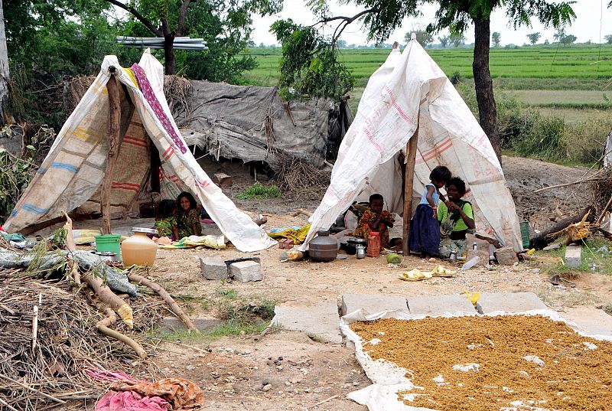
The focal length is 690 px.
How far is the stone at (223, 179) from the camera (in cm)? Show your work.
Endpoints: (213, 180), (232, 180)
True span ≈ 30.4 cm
Span in pixels = 232 - 213 = 19 px
Distance from the camera = focal length · true span / span in pixels = 690 · 30.4 / 19 = 1104.0 cm
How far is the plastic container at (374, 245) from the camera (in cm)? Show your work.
Endpoints: (374, 231), (373, 257)
True span ≈ 24.9 cm
Span in pixels = √((374 - 373)² + (257 - 231)²) = 26 px
Distance from the camera = focal length · true span / span in pixels = 690 · 24.9 / 26 = 660.8 cm
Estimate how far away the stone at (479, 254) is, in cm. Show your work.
Endpoints: (465, 257), (489, 257)
True span ≈ 20.9 cm
Span in pixels = 489 - 465 = 24 px
Distance from the camera = focal length · true span / span in pixels = 690 · 20.9 / 24 = 600.9 cm
